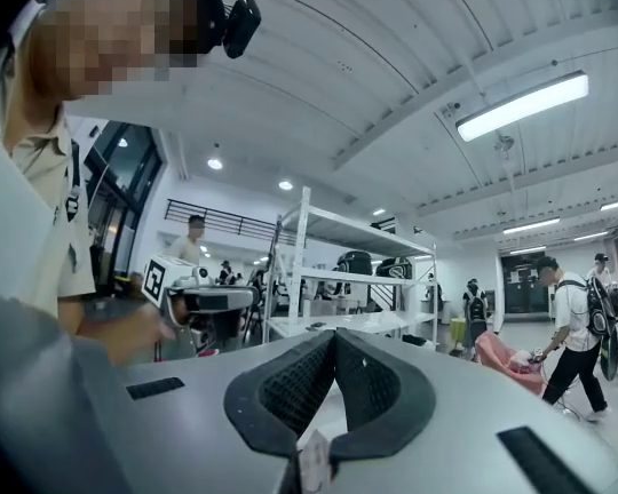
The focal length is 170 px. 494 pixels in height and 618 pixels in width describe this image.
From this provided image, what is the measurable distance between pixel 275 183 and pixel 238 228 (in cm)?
233.1

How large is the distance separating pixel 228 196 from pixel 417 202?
6.769 meters

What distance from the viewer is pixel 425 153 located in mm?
1599

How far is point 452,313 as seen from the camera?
397.7 cm

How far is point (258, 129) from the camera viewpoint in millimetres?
1698

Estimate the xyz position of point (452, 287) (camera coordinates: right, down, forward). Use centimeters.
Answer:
(439.3, 129.2, 417.0)

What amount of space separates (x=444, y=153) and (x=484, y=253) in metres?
4.296

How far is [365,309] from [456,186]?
309.8 cm

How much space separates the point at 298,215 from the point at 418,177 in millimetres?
1930

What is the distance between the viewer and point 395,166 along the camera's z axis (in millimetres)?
1944

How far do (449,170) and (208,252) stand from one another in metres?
8.495

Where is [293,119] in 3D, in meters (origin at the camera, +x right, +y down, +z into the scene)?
(-0.190, -1.297, 1.530)

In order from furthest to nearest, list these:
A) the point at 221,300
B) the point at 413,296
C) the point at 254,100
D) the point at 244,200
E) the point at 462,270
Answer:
the point at 244,200 → the point at 462,270 → the point at 413,296 → the point at 254,100 → the point at 221,300

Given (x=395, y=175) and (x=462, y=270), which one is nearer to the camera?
(x=395, y=175)

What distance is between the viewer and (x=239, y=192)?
6913 mm

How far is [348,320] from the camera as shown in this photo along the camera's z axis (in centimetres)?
146.2

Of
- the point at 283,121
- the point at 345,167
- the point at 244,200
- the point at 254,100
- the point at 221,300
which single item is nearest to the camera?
the point at 221,300

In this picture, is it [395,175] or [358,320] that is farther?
[395,175]

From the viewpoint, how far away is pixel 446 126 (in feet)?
3.771

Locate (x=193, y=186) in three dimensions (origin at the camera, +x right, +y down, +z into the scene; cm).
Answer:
(-467.2, -237.0, 621.2)

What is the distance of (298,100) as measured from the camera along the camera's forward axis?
4.255 ft

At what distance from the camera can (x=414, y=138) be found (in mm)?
1439

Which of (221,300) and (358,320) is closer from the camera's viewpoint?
(221,300)
